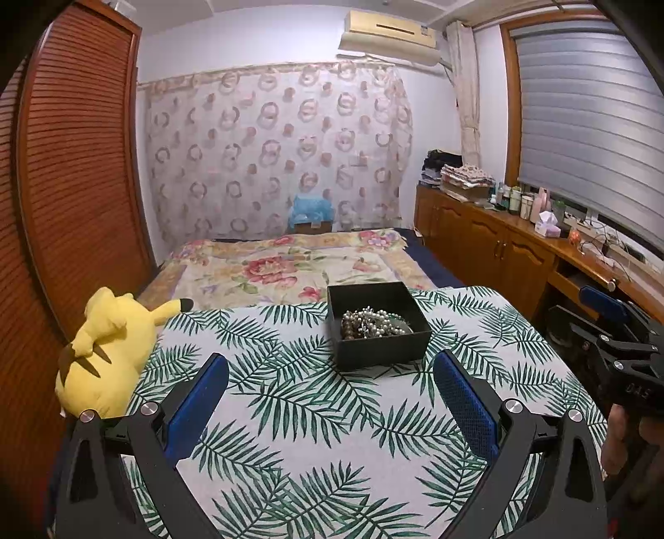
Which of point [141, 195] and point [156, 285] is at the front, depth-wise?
point [156, 285]
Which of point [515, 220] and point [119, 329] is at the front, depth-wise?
point [119, 329]
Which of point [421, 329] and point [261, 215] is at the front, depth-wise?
point [421, 329]
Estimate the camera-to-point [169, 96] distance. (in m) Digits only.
1.38
